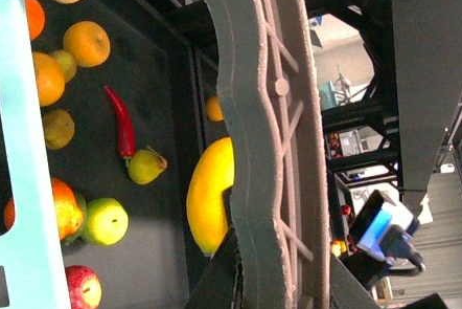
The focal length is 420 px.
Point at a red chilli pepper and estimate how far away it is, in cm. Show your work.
Pixel: (125, 132)
Edge pixels: (115, 93), (129, 158)
Size in pixels = √((129 - 115)² + (158 - 93)²) = 66 px
True size ≈ 13.5 cm
Distance = focal length · true size / size in pixels = 420 · 13.5 / 66 = 85.9 cm
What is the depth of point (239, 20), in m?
0.069
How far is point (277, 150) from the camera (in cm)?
6.7
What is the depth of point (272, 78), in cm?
7.0
